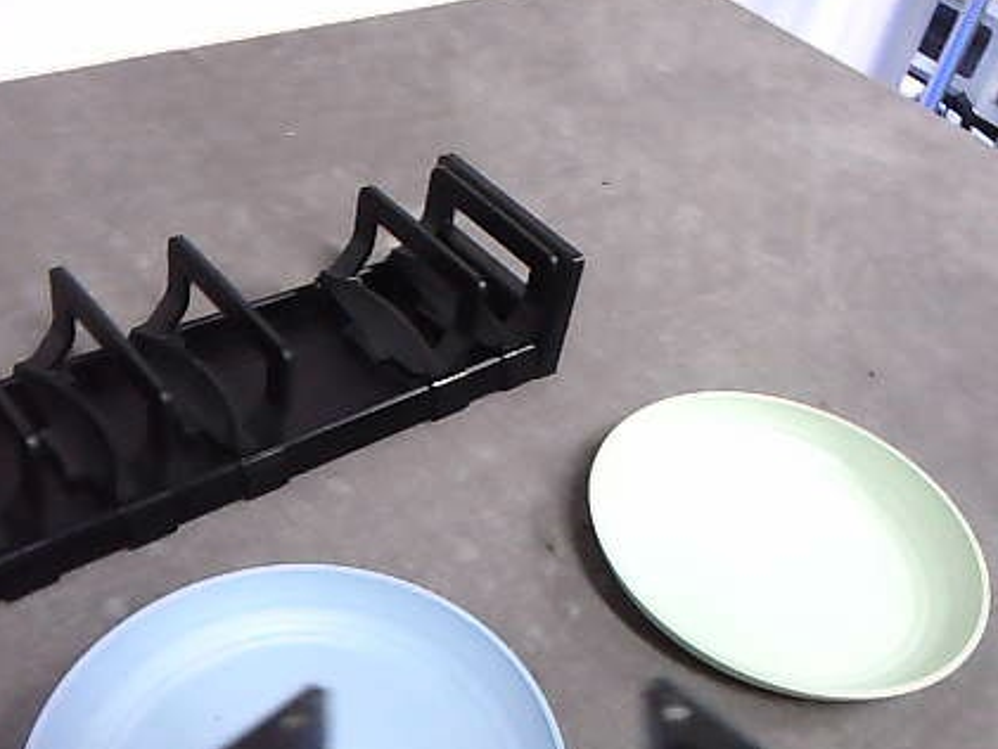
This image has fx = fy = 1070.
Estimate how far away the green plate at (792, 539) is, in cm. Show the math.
True size ≈ 20.0 cm
Edge pixels: (596, 453), (978, 643)
Apparent size = √((978 − 596)² + (643 − 453)²) = 427 px
Distance = focal length × true size ÷ apparent size = 1070 × 20.0 ÷ 427 = 50.1 cm
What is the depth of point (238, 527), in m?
0.504
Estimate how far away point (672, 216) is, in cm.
76.4
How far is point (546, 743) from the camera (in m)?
0.424
